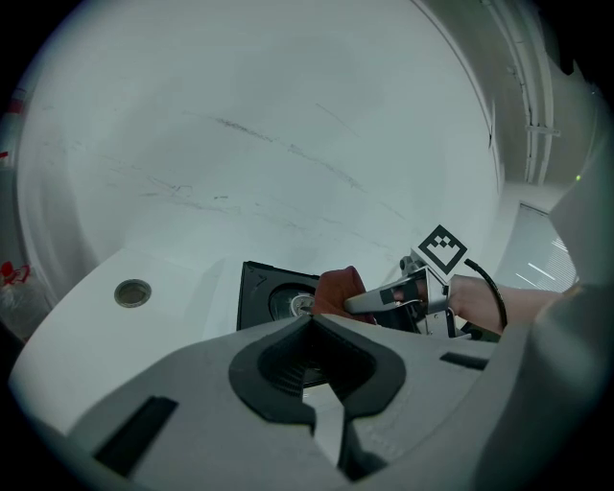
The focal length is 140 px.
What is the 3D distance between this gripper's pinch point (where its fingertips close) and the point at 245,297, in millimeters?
121

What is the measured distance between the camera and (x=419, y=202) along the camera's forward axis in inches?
16.01

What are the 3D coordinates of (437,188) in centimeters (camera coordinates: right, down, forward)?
(48.6, -21.2, 41.2)

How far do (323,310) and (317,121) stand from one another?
0.344 m

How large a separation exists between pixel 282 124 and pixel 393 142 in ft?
0.927

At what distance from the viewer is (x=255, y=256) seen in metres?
0.311

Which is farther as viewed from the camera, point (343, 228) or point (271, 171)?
point (343, 228)

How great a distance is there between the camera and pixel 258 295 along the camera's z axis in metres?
0.199

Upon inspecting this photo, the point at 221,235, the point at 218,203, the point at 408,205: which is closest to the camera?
the point at 218,203

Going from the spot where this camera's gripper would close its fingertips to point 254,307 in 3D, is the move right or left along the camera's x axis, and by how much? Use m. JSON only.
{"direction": "left", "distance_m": 0.077}

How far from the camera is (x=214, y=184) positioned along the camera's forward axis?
0.230 meters

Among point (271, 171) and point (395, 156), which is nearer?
point (271, 171)

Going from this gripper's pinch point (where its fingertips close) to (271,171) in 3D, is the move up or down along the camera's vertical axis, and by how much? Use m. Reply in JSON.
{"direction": "up", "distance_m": 0.194}

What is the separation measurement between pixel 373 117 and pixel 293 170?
23.9 centimetres

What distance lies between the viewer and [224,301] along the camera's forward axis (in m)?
0.164

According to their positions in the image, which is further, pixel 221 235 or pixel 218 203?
pixel 221 235

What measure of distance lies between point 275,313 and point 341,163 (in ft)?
1.019

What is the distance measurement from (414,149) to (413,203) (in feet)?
0.557

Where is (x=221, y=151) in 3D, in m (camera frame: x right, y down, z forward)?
(-0.155, -0.167, 0.211)

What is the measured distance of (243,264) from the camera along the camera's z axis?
0.256 m

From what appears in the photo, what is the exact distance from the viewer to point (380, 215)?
0.374 m

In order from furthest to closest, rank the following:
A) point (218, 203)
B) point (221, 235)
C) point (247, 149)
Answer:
point (221, 235) > point (218, 203) > point (247, 149)

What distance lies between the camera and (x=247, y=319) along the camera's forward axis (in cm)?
15.4

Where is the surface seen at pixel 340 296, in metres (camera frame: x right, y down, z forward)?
(0.050, 0.079, 0.212)

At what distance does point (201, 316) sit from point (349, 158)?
0.421 metres

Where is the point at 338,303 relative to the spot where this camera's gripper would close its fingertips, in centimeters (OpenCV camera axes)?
(3.9, 3.6, 10.0)

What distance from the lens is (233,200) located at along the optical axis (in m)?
0.253
